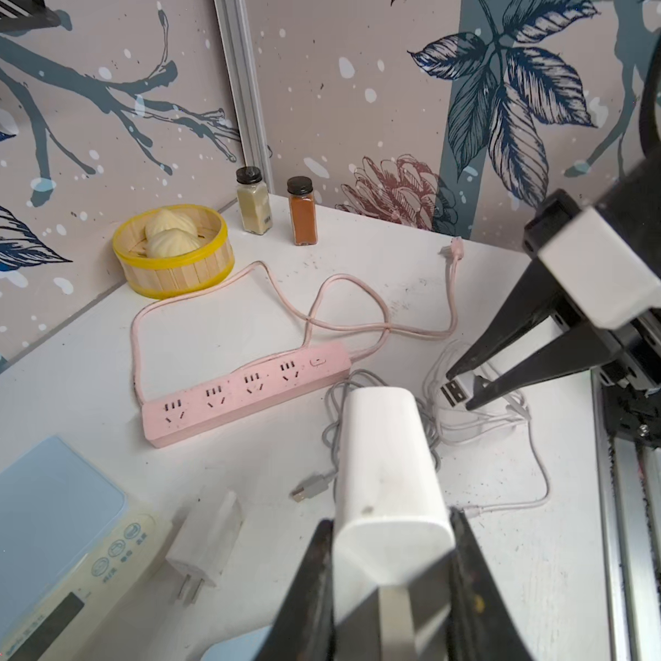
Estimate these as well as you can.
Which way should the wooden-slat steamer basket seen at <172, 276> slide to reach the farther side edge of the photo, right or left?
Answer: right
If the image were rotated a full 360 degrees, which side would the charger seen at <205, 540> be on, left or right?
Answer: left
Suppose another picture is butted against this photo's right edge. Is the wooden-slat steamer basket seen at <172, 276> nearer that shared border than the opposite edge?
Answer: no
